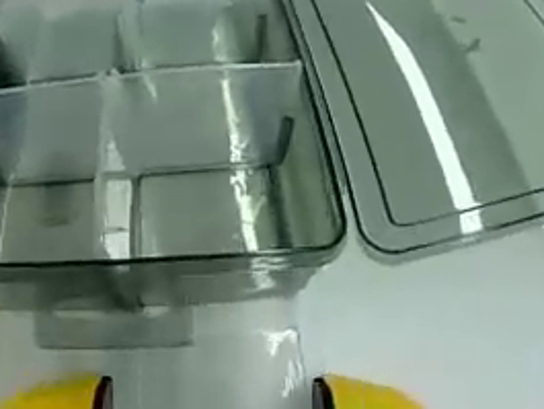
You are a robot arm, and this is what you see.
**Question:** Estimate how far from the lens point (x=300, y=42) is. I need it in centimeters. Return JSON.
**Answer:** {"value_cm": 13.3}

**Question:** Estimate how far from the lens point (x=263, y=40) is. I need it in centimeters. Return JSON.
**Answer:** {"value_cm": 17.2}

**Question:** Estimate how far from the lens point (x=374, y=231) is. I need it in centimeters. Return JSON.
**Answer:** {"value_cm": 11.5}

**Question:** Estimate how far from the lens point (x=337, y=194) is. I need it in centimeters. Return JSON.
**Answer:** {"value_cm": 10.9}

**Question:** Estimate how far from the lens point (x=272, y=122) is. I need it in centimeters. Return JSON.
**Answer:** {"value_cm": 14.0}

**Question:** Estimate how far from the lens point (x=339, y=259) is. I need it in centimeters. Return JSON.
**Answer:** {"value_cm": 15.4}

